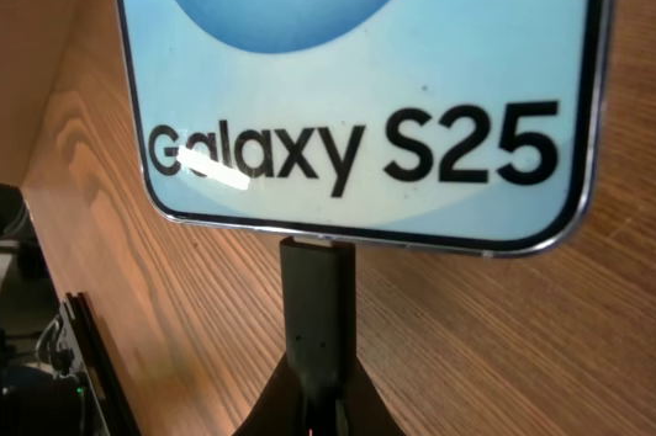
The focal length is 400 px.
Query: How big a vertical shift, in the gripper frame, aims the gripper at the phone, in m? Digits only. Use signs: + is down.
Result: -0.061
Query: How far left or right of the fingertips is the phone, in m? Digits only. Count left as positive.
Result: -0.007
